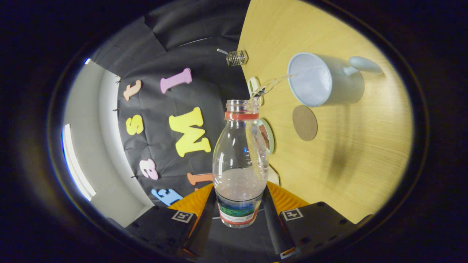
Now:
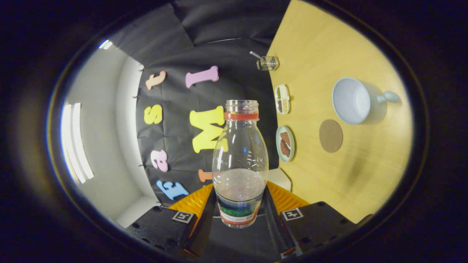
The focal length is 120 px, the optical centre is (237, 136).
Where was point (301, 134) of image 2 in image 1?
[277, 124]
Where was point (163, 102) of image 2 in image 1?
[142, 111]
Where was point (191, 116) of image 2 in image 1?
[170, 121]
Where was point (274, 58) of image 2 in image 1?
[242, 52]
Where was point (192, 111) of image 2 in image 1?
[171, 117]
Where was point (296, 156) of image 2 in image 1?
[276, 148]
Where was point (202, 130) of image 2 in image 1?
[182, 133]
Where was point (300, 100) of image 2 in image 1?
[270, 90]
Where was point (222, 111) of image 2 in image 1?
[199, 113]
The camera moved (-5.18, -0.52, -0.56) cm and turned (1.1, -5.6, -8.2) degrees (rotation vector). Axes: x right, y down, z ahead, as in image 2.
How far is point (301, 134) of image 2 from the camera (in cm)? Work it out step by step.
In image 1: (277, 124)
Lens distortion: too large to triangulate
Estimated depth ≈ 40.4 cm
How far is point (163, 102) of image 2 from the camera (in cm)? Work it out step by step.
In image 1: (142, 111)
Lens distortion: too large to triangulate
Estimated depth ≈ 88.9 cm
